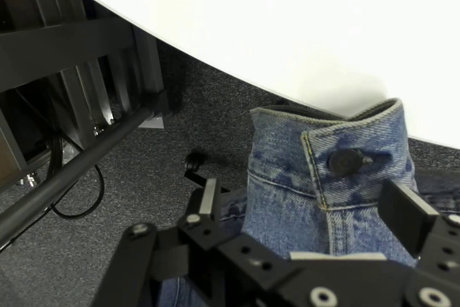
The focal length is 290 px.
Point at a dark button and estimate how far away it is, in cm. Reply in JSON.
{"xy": [346, 158], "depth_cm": 16.1}
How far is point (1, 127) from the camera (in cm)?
59.6
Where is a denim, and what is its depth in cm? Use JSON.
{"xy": [305, 209], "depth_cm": 19.1}
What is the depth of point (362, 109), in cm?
16.8
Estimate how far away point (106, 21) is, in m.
0.707
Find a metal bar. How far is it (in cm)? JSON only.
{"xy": [17, 56], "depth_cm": 48.5}
